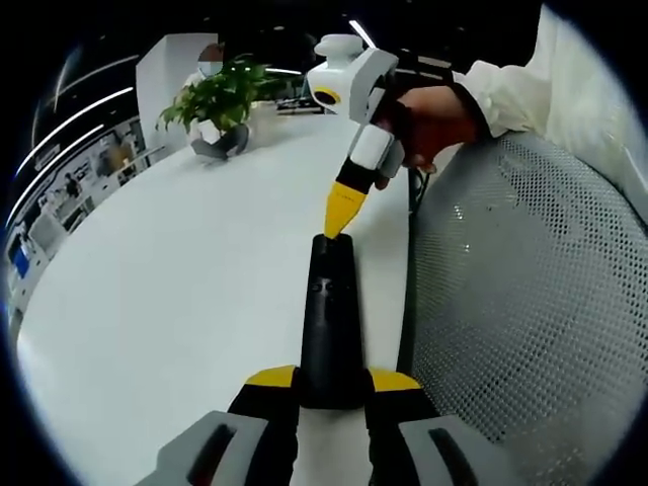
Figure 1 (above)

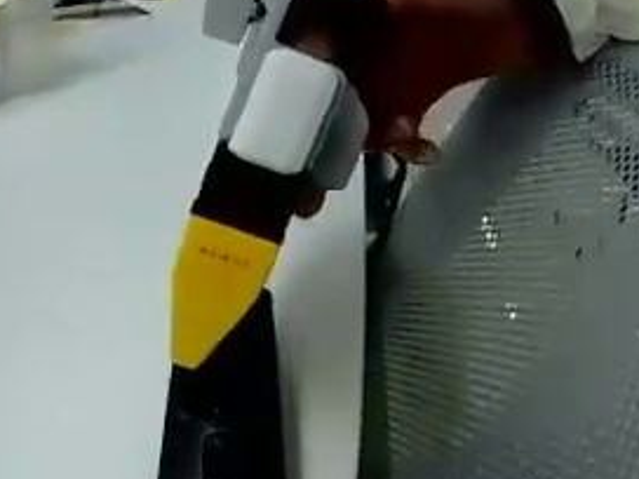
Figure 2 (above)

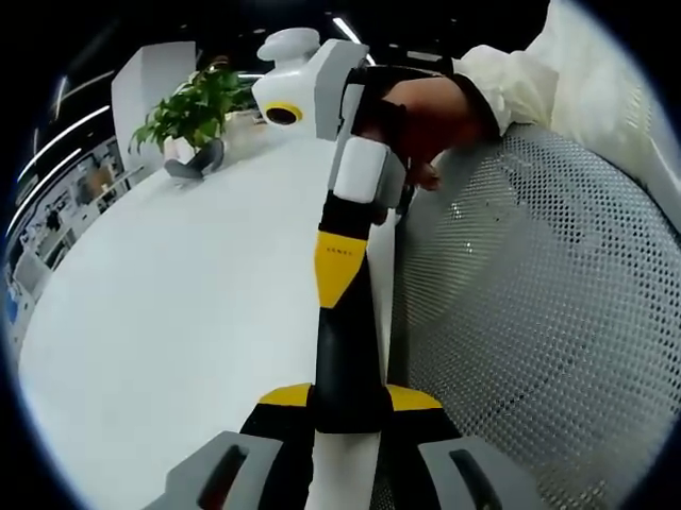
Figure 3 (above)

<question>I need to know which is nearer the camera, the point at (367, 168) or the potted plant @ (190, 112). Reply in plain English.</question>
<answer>The closer one is the point at (367, 168).</answer>
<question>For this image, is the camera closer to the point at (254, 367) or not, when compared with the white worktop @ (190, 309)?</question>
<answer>Yes.</answer>
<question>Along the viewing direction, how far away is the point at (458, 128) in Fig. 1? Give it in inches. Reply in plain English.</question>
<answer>5.7 inches or so.</answer>
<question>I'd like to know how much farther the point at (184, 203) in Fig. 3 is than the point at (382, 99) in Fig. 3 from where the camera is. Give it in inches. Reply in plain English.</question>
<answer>Approximately 9.5 inches.</answer>
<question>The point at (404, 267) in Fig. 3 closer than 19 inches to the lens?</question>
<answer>Yes.</answer>
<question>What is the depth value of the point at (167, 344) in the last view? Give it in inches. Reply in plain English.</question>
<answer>5.4 inches from the camera.</answer>
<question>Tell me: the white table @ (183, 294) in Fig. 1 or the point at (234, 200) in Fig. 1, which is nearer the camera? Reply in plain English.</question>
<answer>the white table @ (183, 294) in Fig. 1</answer>
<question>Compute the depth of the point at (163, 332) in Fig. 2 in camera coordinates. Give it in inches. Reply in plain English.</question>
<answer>Maybe 7.6 inches.</answer>
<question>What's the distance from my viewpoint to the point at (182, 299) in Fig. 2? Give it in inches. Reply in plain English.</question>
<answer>I'd say 5.3 inches.</answer>
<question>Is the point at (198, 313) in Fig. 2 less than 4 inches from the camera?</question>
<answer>No.</answer>
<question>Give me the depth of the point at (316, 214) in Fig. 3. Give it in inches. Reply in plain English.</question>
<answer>Roughly 10.5 inches.</answer>
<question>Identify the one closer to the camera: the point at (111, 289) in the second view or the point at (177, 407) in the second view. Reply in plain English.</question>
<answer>Pretty sure it's the point at (177, 407) in the second view.</answer>
